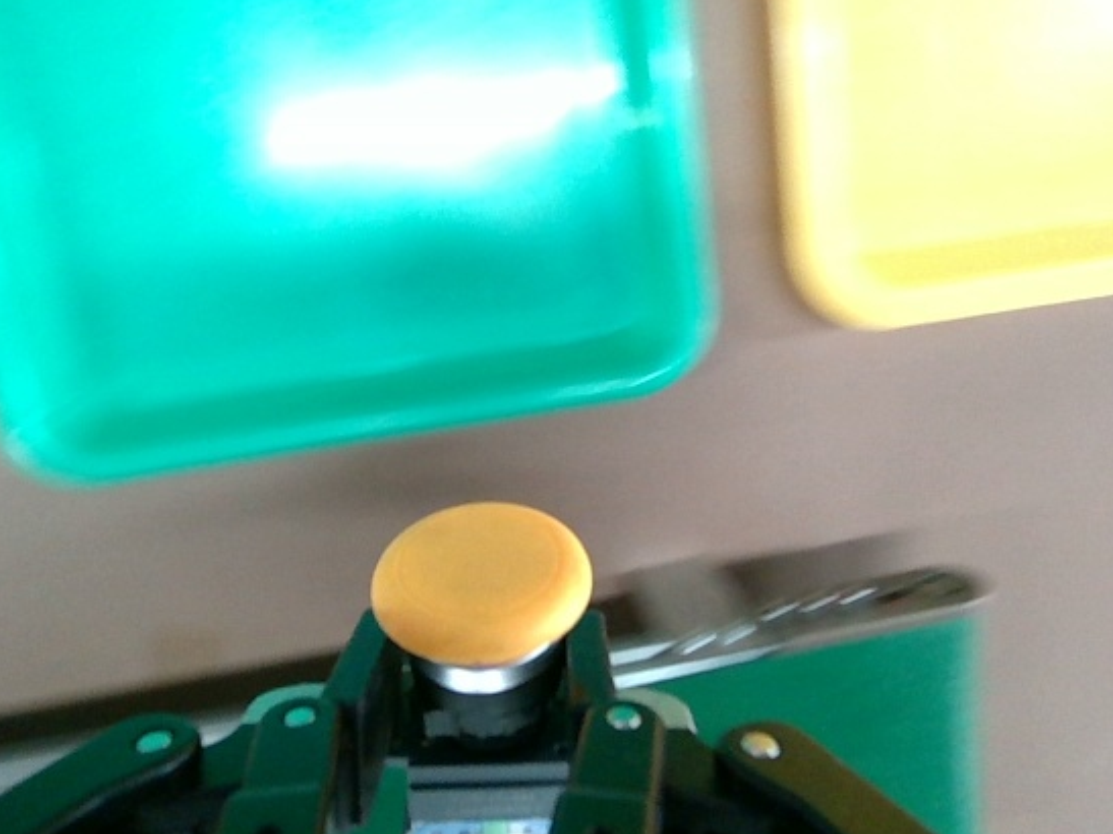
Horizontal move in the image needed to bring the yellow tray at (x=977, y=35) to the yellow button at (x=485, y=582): left.
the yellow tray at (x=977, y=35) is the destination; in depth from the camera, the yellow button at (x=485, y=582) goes farther
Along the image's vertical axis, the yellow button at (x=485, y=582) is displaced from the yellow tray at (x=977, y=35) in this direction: down.
